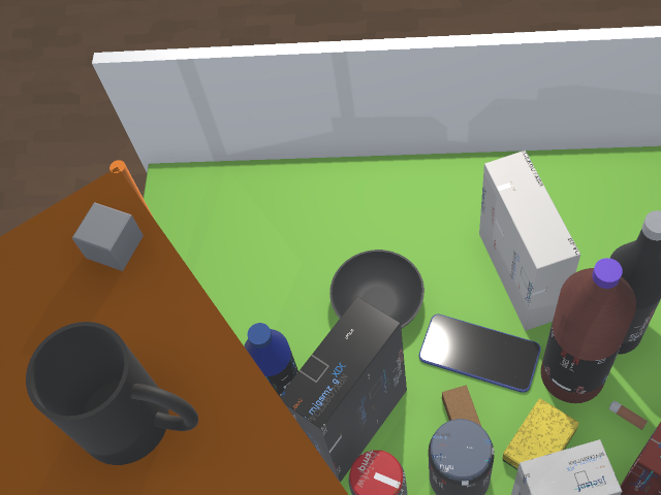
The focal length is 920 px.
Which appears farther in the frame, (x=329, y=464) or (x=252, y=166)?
(x=252, y=166)

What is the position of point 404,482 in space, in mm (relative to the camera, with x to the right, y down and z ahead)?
(92, 292, 1138)

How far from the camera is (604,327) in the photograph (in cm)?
104.7

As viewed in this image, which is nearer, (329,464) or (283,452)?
(283,452)

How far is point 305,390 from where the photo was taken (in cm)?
106.1

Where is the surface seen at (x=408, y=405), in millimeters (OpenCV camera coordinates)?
(109, 221, 1279)

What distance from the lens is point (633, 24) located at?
276.0 centimetres

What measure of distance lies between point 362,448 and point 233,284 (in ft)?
1.084

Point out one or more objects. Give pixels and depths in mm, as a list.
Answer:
- mug (89, 380): 661 mm
- phone (480, 353): 1297 mm
- sponge (540, 434): 1208 mm
- bottle (587, 331): 1056 mm

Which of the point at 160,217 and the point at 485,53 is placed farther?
the point at 160,217

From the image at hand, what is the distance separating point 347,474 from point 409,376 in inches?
6.46

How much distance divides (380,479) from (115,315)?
0.525 metres

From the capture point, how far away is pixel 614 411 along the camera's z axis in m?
1.237

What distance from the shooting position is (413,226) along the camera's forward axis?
1.419 metres

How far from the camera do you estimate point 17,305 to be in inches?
28.56

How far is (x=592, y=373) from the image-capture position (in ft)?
3.804

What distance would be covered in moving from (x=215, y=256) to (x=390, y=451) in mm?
414

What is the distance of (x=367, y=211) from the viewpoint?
4.725 feet
